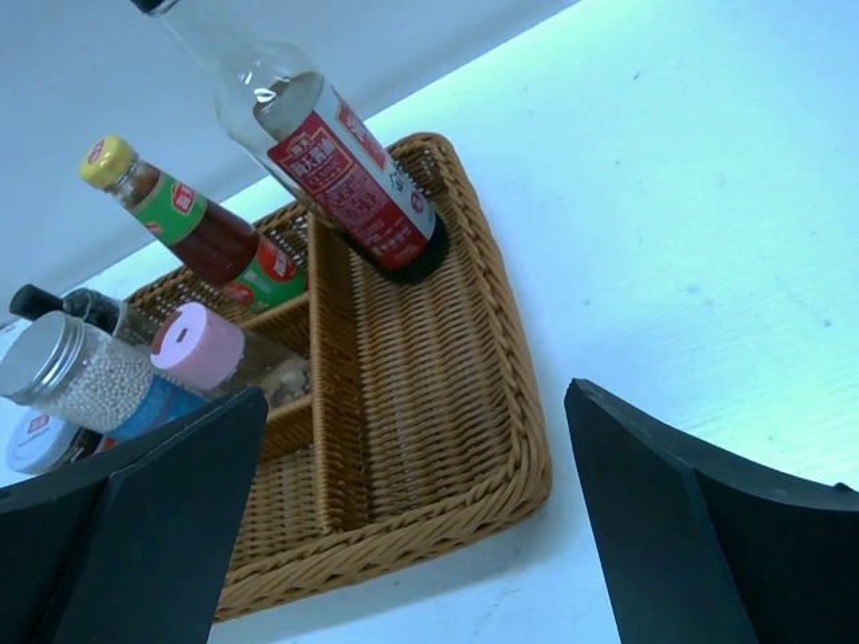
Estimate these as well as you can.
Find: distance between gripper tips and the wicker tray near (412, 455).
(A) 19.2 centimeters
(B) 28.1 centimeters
(A) 19.2 centimeters
